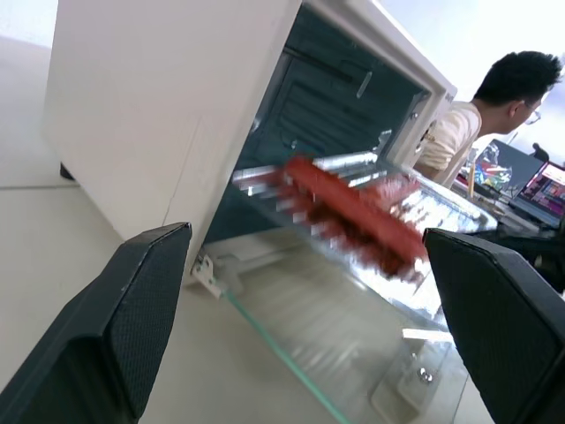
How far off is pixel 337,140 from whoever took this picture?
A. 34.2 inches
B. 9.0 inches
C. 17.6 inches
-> C
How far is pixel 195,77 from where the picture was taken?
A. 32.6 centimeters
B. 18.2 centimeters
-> B
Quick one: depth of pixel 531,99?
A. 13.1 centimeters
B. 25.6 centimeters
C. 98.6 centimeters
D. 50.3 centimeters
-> C
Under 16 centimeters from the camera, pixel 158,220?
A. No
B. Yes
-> A
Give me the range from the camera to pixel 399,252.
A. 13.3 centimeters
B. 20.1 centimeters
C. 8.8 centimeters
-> B
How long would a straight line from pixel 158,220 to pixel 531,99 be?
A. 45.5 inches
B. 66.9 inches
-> A
